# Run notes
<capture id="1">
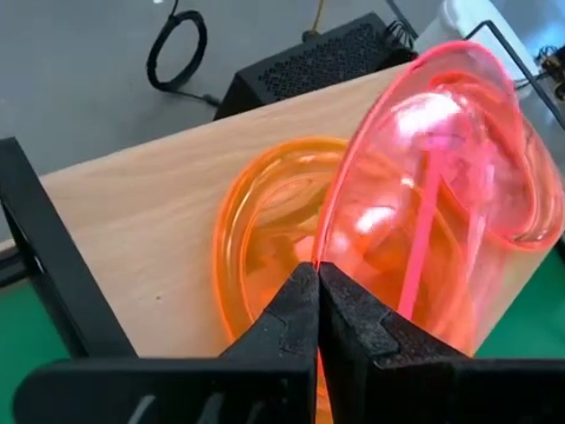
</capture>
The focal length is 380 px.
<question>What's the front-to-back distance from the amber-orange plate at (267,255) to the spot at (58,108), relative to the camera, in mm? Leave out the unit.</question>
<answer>855</answer>
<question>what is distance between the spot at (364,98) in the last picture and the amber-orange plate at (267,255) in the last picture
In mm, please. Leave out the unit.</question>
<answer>143</answer>
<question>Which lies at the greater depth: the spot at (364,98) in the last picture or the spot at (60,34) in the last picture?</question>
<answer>spot at (60,34) in the last picture</answer>
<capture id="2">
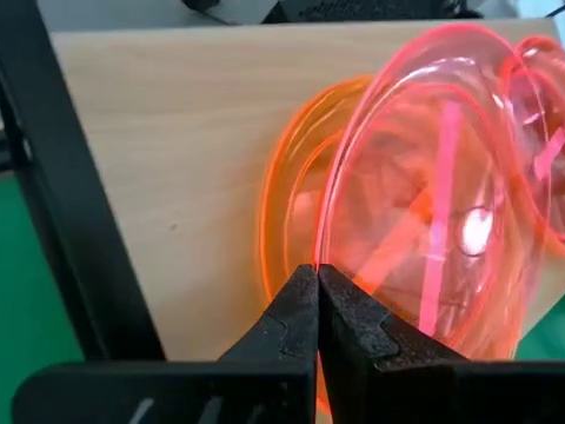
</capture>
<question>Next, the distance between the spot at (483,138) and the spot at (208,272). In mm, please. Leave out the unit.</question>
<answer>153</answer>
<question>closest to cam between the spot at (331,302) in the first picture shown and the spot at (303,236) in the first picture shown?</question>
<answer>spot at (331,302) in the first picture shown</answer>
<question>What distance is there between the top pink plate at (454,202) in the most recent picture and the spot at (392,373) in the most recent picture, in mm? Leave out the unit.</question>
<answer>145</answer>
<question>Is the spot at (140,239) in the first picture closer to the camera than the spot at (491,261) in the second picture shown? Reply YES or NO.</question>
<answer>YES.</answer>
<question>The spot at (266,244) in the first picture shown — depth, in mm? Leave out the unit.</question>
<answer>178</answer>
